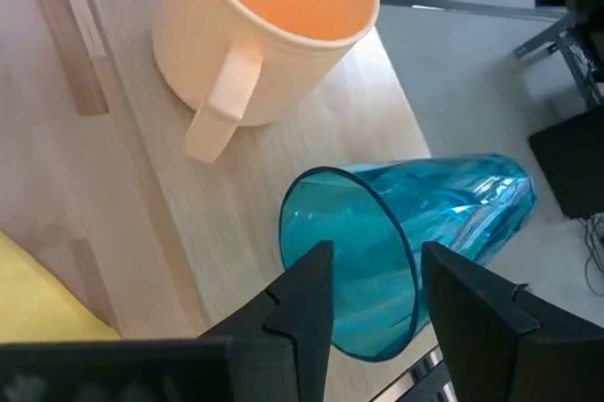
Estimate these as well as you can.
Vertical direction from the tool axis to the mug at x=252, y=42 in wrist view - Up.
the mug at x=252, y=42 depth along approach from the fingertips - 5.2 centimeters.
the yellow cloth at x=34, y=313 distance along gripper axis - 10.1 centimeters.
forward gripper travel left to the handle at x=221, y=112 - 3.7 centimeters.
the handle at x=221, y=112 left or right of hand - Left.
the yellow cloth at x=34, y=313 L/R of the jaws - Left.
L/R of the mug at x=252, y=42 w.r.t. gripper - Left.
